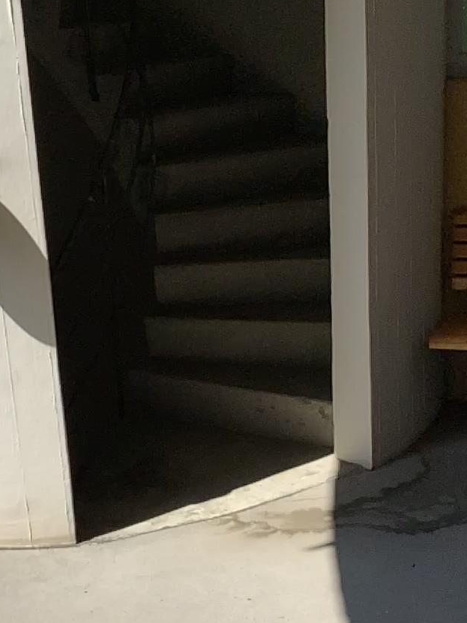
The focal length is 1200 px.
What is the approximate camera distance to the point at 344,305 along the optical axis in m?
3.98

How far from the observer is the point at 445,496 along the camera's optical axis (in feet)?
12.6

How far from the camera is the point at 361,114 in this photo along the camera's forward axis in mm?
3837

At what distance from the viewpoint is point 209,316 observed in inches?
192

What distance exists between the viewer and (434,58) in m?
4.27

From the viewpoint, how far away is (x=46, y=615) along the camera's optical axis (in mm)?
3219

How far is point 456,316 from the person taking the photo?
15.3 feet

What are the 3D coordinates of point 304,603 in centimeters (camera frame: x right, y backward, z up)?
(19, -323, -79)

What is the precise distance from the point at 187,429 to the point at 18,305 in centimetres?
125

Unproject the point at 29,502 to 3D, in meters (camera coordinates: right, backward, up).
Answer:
(-0.62, -3.61, -0.58)

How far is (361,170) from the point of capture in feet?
12.7

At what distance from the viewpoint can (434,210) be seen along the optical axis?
447 cm

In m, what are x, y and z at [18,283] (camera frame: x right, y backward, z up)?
(-0.62, -3.45, 0.08)
